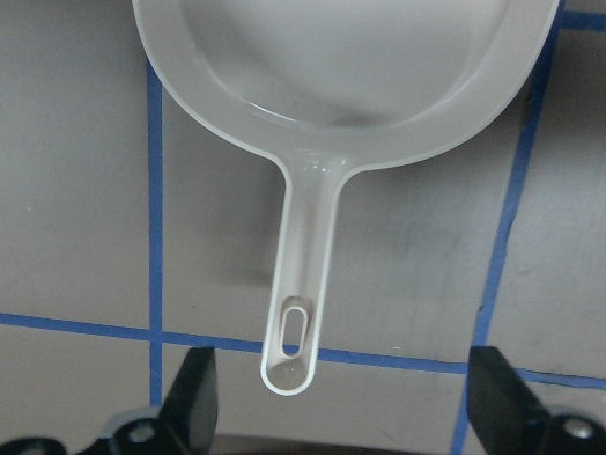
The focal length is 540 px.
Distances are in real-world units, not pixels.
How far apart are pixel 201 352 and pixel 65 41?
0.278 meters

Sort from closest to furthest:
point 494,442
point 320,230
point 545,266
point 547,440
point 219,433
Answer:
point 547,440 → point 494,442 → point 320,230 → point 545,266 → point 219,433

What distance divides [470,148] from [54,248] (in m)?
0.296

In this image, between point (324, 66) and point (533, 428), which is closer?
point (533, 428)

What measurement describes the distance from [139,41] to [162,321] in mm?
197

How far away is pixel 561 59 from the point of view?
0.326 metres

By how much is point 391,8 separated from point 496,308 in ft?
0.699

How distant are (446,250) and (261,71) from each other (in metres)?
0.171

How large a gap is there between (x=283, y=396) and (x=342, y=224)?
0.147 m

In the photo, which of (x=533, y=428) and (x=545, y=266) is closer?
(x=533, y=428)

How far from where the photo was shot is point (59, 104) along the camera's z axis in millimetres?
356

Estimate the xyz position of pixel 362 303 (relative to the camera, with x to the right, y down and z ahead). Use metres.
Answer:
(0.043, 0.055, 0.386)

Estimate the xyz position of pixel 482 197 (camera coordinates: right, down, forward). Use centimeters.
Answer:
(11.8, -2.0, 35.5)

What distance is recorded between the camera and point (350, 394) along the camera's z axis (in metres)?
0.410

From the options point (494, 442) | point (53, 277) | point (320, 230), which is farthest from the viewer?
point (53, 277)

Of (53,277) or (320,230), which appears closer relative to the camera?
(320,230)

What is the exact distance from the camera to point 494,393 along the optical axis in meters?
0.126

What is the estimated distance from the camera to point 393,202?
1.183ft

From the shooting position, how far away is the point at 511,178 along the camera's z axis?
1.149 ft

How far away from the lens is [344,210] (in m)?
0.365

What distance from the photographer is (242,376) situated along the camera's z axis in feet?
1.352

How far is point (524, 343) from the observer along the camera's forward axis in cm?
38.7

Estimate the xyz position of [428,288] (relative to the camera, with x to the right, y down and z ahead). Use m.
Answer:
(0.088, 0.043, 0.379)
